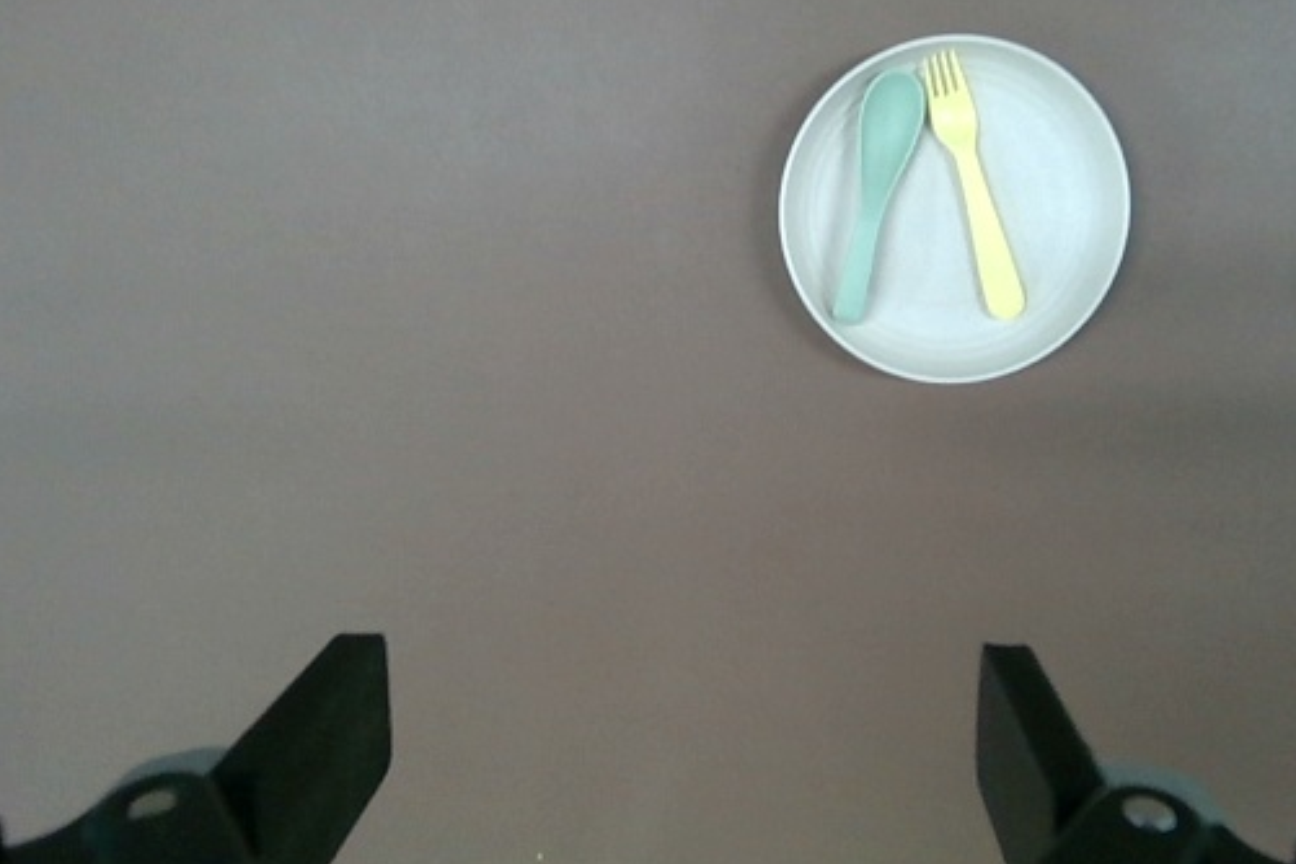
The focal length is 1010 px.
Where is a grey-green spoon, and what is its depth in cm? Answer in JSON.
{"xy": [891, 109], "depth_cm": 57.3}
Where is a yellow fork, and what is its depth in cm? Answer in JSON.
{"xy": [955, 122], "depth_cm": 58.0}
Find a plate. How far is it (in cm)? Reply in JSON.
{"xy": [1054, 156], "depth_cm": 58.6}
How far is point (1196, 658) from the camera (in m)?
0.627
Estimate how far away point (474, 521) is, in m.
0.646
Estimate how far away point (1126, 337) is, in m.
0.603
